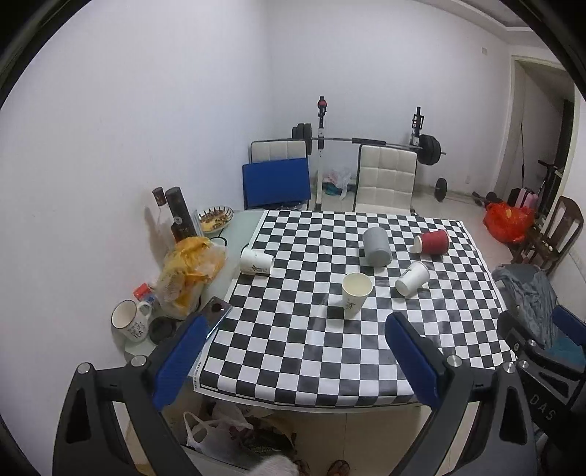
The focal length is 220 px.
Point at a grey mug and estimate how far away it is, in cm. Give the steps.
Position in the image: (377, 246)
Endpoints: (363, 249), (390, 245)
Apparent size = sqrt((390 - 363)^2 + (249 - 245)^2) = 27 px
True size ≈ 8.7 cm
Depth = focal length * true size / apparent size = 220 * 8.7 / 27 = 70.9 cm
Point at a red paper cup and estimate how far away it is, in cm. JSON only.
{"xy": [432, 242], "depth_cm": 68.3}
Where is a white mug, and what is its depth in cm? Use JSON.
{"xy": [128, 320], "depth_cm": 49.4}
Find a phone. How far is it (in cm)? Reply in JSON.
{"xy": [216, 317], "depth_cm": 58.1}
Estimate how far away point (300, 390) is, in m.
0.429
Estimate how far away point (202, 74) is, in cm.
78.4
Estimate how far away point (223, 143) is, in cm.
116.7
